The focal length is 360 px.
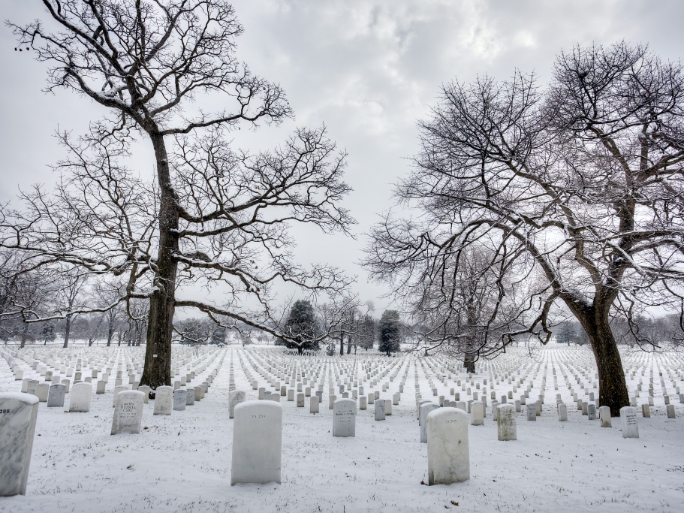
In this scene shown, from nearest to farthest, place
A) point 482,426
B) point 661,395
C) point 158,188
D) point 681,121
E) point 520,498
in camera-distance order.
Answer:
point 520,498, point 681,121, point 482,426, point 158,188, point 661,395

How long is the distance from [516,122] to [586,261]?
132 inches

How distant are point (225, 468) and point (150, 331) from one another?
262 inches

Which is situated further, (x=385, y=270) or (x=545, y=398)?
(x=545, y=398)

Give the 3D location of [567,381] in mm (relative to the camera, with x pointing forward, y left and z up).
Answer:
(19473, -12476, -6917)

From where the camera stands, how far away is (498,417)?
7.78m

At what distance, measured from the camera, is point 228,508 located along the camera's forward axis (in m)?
3.60

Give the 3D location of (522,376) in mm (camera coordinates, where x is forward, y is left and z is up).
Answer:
(20651, -10562, -7004)

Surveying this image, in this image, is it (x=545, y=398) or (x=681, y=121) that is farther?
(x=545, y=398)

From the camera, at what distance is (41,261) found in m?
9.96

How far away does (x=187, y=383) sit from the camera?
1558cm

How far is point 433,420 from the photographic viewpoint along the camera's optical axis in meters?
4.79

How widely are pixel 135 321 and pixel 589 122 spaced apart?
13.8 metres

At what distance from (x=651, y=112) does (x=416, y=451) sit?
22.5 ft

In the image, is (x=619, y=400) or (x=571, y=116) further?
(x=619, y=400)

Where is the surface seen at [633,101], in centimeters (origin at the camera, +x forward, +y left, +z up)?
(597, -495, 263)

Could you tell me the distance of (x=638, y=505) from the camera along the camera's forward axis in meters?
3.89

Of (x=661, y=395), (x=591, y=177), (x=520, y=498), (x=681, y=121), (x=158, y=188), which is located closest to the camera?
(x=520, y=498)

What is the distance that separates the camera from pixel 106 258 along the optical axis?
9802 mm

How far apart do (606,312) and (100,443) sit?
12.2 m

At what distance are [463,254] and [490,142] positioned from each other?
5.75m

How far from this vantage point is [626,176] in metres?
6.31

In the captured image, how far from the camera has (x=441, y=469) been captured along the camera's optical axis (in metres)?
4.62
